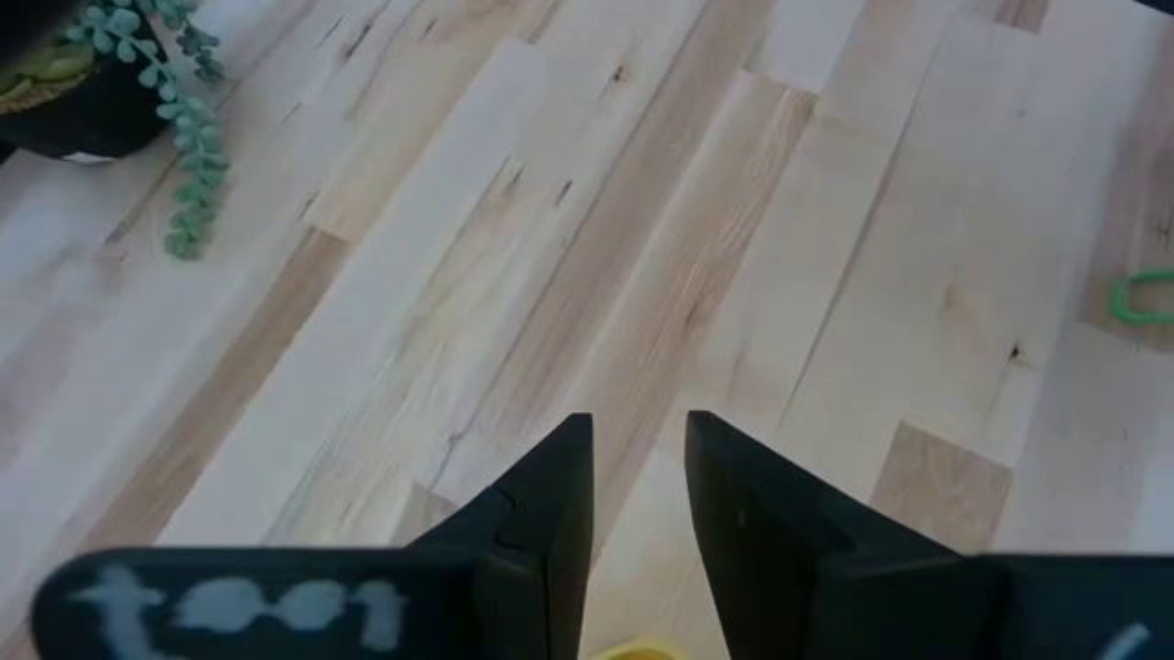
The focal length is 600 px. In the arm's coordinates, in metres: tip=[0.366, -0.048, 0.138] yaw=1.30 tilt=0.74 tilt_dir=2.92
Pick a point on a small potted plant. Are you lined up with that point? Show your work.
Small potted plant: pixel (92, 90)
Spot straight below the gripper: (633, 518)
Gap right in the picture ≈ -0.256 m
Gap up in the picture ≈ 0.194 m
Picture right, in the arm's axes = (cos(yaw), sin(yaw)) = (cos(1.30), sin(1.30)) = (0.267, 0.964)
Picture up, in the arm's axes = (-sin(yaw), cos(yaw)) = (-0.964, 0.267)
Move = gap right * picture right + gap up * picture up = -0.256 * (0.267, 0.964) + 0.194 * (-0.964, 0.267) = (-0.255, -0.195) m
Target = tip + move = (0.366, -0.048) + (-0.255, -0.195) = (0.111, -0.243) m
Length of the move = sqrt((-0.255)^2 + (-0.195)^2) = 0.321 m
Lined up (within 0.02 m)? 0.321 >= 0.02, so no
